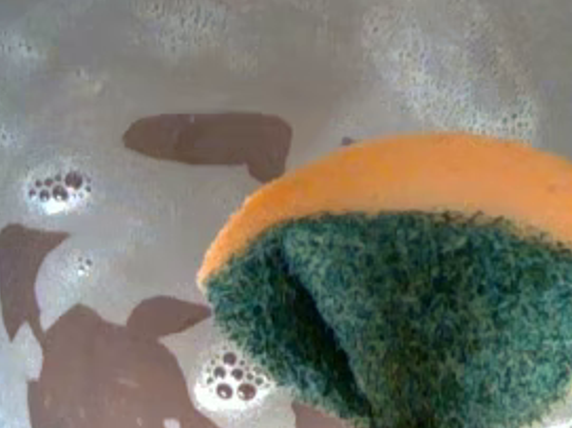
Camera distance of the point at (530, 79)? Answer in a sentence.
The depth is 13.0cm.

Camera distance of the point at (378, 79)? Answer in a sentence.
The depth is 13.7cm.

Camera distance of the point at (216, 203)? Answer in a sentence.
The depth is 14.9cm.

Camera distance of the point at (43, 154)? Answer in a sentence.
The depth is 15.5cm.

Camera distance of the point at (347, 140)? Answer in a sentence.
The depth is 14.0cm.

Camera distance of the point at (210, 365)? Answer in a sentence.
The depth is 15.5cm.

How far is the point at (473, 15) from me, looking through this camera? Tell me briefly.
13.1cm from the camera.

